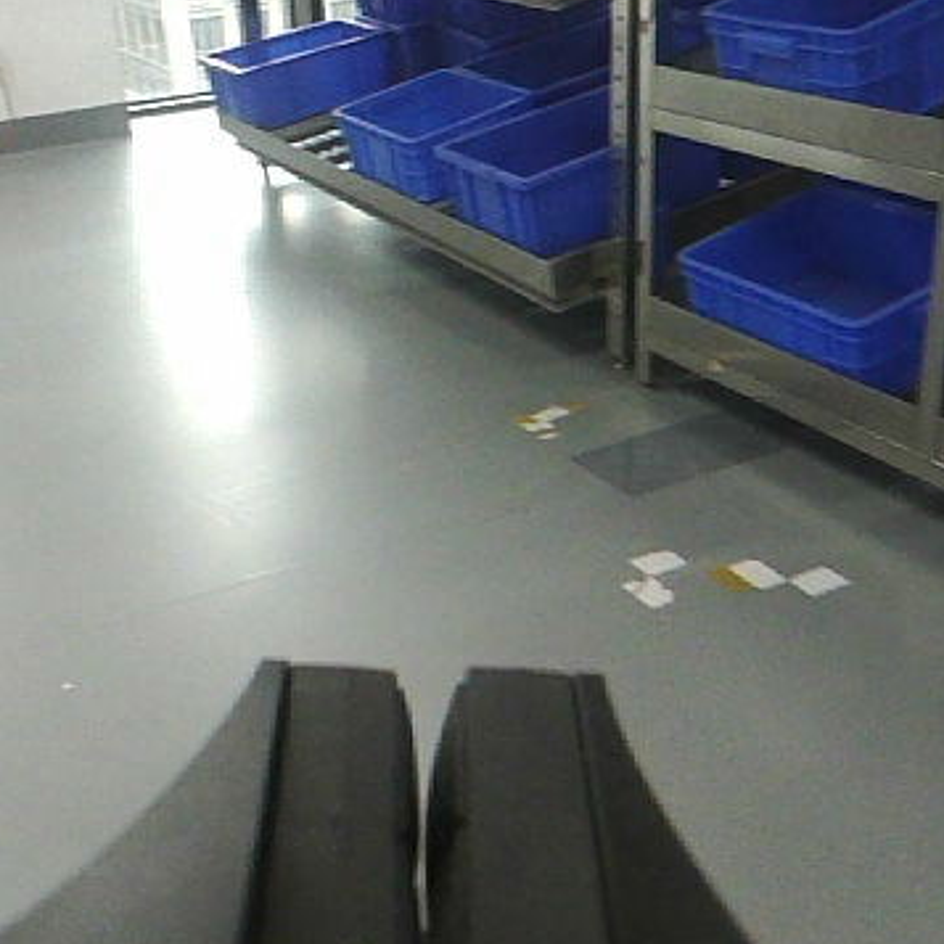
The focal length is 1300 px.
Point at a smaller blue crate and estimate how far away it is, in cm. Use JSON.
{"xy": [395, 130], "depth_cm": 286.7}
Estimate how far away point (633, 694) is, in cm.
156.0
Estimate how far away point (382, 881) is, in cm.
9.0
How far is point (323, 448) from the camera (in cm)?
220.6
